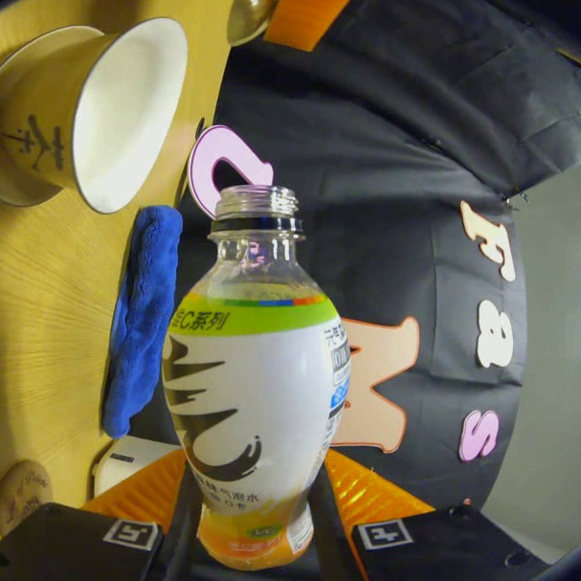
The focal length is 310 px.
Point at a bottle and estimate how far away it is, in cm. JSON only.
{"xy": [256, 344], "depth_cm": 7.5}
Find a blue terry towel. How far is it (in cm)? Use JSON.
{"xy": [146, 293], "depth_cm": 34.8}
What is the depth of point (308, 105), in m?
0.804
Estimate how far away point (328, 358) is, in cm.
8.2
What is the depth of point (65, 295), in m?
0.210
